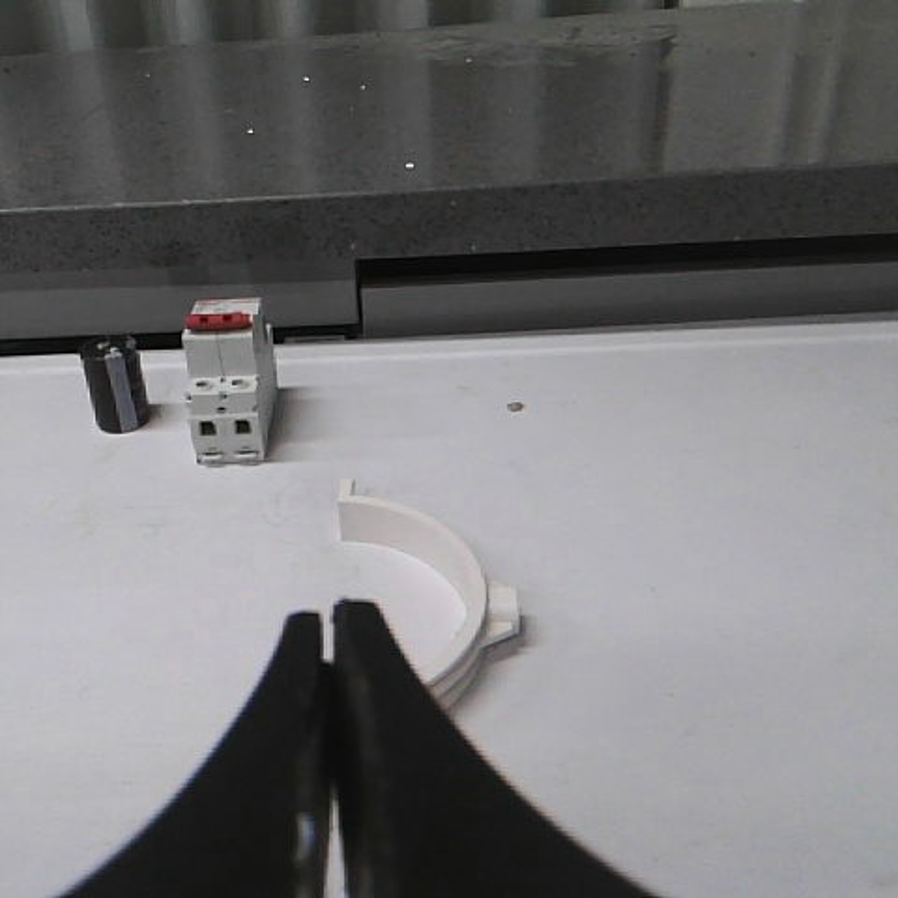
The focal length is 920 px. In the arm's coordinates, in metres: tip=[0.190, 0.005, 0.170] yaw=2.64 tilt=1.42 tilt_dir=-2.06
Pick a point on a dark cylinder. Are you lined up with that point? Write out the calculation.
Dark cylinder: pixel (111, 356)
Spot straight below the gripper: below the picture
Offset right in the picture ≈ -0.127 m
Offset up in the picture ≈ 0.352 m
Picture right, in the arm's axes = (cos(yaw), sin(yaw)) = (cos(2.64), sin(2.64)) = (-0.877, 0.481)
Picture up, in the arm's axes = (-sin(yaw), cos(yaw)) = (-0.481, -0.877)
Move = offset right × picture right + offset up × picture up = -0.127 × (-0.877, 0.481) + 0.352 × (-0.481, -0.877) = (-0.058, -0.370) m
Target = tip + move = (0.190, 0.005) + (-0.058, -0.370) = (0.132, -0.365) m
Distance to move = √((-0.058)² + (-0.370)²) = 0.375 m
Lined up (within 0.02 m)? 0.375 ≥ 0.02, so no
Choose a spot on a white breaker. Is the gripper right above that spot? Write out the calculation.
White breaker: pixel (227, 335)
Spot straight below the gripper: below the picture
Offset right in the picture ≈ -0.061 m
Offset up in the picture ≈ 0.325 m
Picture right, in the arm's axes = (cos(yaw), sin(yaw)) = (cos(2.64), sin(2.64)) = (-0.877, 0.481)
Picture up, in the arm's axes = (-sin(yaw), cos(yaw)) = (-0.481, -0.877)
Move = offset right × picture right + offset up × picture up = -0.061 × (-0.877, 0.481) + 0.325 × (-0.481, -0.877) = (-0.103, -0.314) m
Target = tip + move = (0.190, 0.005) + (-0.103, -0.314) = (0.087, -0.309) m
Distance to move = √((-0.103)² + (-0.314)²) = 0.330 m
Lined up (within 0.02 m)? 0.330 ≥ 0.02, so no
